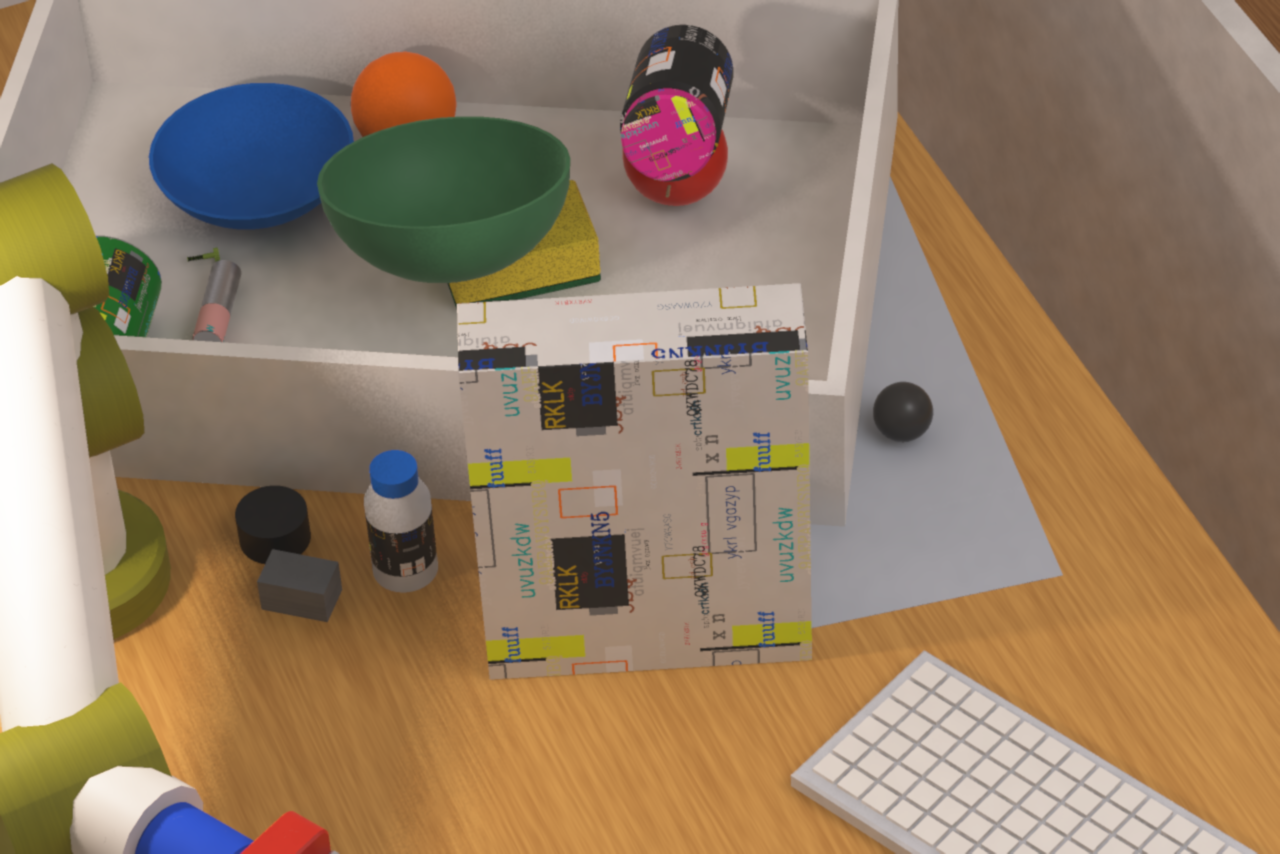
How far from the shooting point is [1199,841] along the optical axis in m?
2.35

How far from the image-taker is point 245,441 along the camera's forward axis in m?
2.58

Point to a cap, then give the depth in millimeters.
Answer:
[272, 522], 2547 millimeters

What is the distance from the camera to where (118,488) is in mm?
2610

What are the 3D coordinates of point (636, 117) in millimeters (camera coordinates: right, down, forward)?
(-2, -202, 2591)

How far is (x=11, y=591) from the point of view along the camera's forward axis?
7.402 ft

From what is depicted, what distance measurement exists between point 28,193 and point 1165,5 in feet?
2.85

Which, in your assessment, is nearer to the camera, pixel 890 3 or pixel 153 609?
pixel 153 609

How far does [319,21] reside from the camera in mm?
2825

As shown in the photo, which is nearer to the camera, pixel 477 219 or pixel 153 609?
pixel 153 609

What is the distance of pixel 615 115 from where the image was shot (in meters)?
2.85

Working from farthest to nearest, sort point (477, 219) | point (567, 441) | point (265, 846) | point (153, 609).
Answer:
point (477, 219) → point (153, 609) → point (567, 441) → point (265, 846)

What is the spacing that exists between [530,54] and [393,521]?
47.1 centimetres

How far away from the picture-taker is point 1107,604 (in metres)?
2.50

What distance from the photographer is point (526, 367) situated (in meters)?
2.29

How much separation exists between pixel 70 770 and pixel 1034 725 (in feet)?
1.97

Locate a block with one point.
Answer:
(299, 585)

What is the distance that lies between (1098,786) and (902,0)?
106.5 cm

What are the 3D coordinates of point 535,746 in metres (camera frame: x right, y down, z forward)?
(-0.064, 0.197, 2.441)
